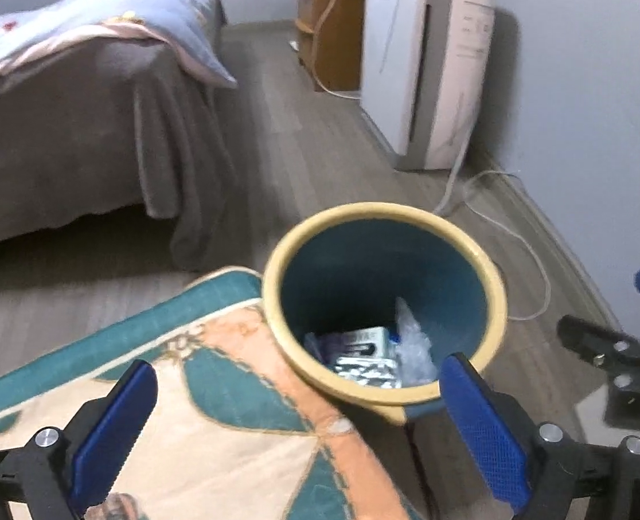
<question>I need the actual distance from the spot at (x=254, y=69) to the white air purifier at (x=426, y=67), not the on-screen one.
Options: 189.9 centimeters | 118.7 centimeters | 74.3 centimeters | 303.7 centimeters</question>
<answer>118.7 centimeters</answer>
<question>Relative to the spot at (x=226, y=343), how far back does the bed at (x=42, y=113) sit?
Options: 11.8 centimeters | 52.3 centimeters | 110.2 centimeters | 24.8 centimeters</question>
<answer>11.8 centimeters</answer>
<question>Range to the spot at (x=371, y=500)?
Options: 14.1 centimeters | 23.7 centimeters</question>
<answer>23.7 centimeters</answer>
<question>Tell me the distance from the viewpoint to the round bin at (x=495, y=311).
Options: 33.4 centimeters | 55.8 centimeters</question>
<answer>33.4 centimeters</answer>
<question>How far from the camera would you say the white air purifier at (x=426, y=67) is?
Options: 31.6 centimeters | 116.8 centimeters | 48.8 centimeters | 75.5 centimeters</question>
<answer>75.5 centimeters</answer>
<question>Judging by depth only, is the spot at (x=490, y=304) nearer to the viewer than the spot at (x=37, y=100)?
Options: Yes | No</question>
<answer>Yes</answer>
<question>distance from camera to the spot at (x=52, y=434)?
Options: 2.4 centimeters | 3.8 centimeters | 1.6 centimeters | 6.0 centimeters</question>
<answer>6.0 centimeters</answer>
<question>How far from the camera would you say the spot at (x=170, y=202) is?
Options: 31.1 centimeters | 59.0 centimeters | 112.2 centimeters | 213.1 centimeters</question>
<answer>59.0 centimeters</answer>
